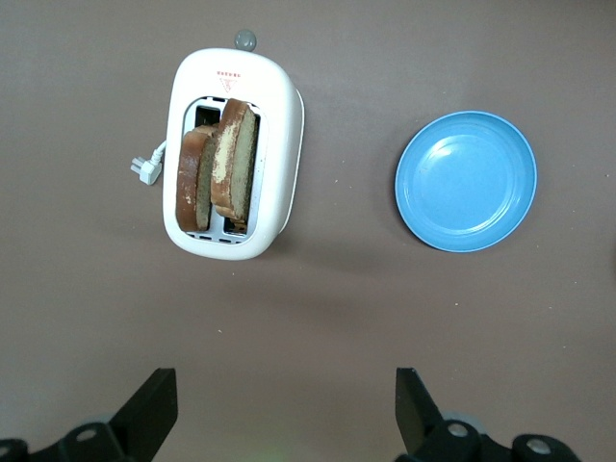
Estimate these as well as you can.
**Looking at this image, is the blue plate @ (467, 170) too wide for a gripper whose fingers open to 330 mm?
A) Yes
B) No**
B

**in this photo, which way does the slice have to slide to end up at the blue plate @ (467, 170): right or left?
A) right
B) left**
A

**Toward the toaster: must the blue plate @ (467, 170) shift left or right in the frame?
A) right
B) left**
B

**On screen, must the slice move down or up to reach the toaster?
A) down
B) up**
B

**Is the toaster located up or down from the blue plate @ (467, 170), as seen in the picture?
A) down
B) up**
B

